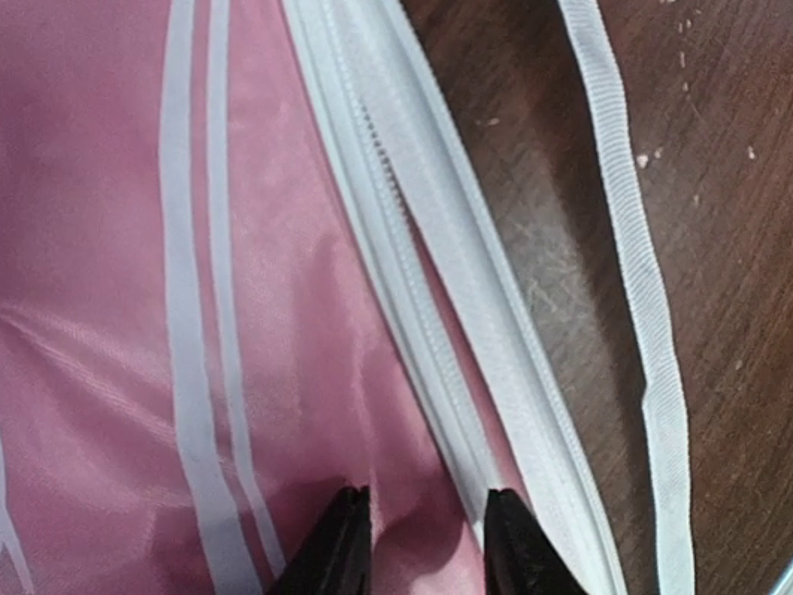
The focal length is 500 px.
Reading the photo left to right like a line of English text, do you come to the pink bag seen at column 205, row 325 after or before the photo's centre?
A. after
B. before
B
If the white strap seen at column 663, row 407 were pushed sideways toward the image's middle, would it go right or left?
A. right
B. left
B
